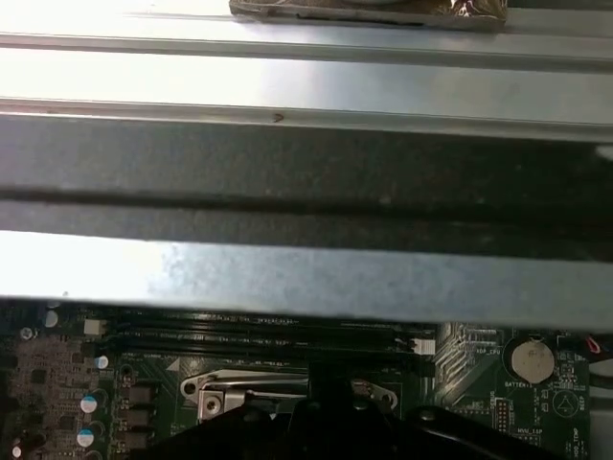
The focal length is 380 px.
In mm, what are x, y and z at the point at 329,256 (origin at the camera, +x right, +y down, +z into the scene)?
(2, 2, 38)

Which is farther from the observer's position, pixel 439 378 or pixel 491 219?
pixel 439 378

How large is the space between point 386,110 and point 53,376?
0.22 meters

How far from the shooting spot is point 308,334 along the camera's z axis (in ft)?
0.60

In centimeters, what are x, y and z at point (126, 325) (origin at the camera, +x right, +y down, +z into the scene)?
(-8.5, 4.4, 18.1)

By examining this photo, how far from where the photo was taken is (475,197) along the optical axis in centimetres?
3.7

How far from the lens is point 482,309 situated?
0.04 metres

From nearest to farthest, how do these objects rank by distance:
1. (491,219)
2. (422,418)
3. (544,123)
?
(491,219), (422,418), (544,123)

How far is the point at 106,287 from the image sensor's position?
3.8cm

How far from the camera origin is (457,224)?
0.123 ft

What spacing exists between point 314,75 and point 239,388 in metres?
0.17

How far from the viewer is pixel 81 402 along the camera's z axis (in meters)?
0.17

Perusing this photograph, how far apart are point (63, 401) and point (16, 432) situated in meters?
0.03

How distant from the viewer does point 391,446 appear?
8.9 centimetres

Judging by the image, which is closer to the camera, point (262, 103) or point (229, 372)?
point (229, 372)

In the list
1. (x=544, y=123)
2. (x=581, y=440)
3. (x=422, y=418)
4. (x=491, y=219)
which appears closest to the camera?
(x=491, y=219)

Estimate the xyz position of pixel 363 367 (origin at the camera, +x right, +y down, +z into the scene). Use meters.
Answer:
(0.028, 0.063, 0.180)

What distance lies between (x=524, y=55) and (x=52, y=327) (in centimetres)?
29.6

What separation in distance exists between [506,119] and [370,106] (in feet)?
0.26

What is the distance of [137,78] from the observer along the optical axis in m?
0.22

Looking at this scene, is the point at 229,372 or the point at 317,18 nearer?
the point at 229,372

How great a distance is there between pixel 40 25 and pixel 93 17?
0.03 meters

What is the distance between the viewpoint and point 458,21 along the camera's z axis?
21.6 cm
